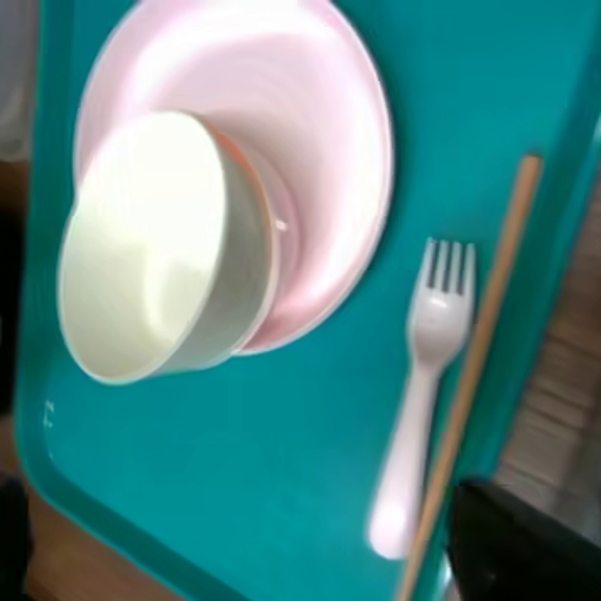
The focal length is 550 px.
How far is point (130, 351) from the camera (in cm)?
26.6
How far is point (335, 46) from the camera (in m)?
0.238
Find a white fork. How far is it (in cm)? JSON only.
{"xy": [439, 318], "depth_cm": 23.7}
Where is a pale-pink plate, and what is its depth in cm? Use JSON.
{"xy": [255, 64], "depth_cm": 26.6}
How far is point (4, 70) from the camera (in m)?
0.359
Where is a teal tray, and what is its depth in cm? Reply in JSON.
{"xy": [211, 465], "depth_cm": 32.7}
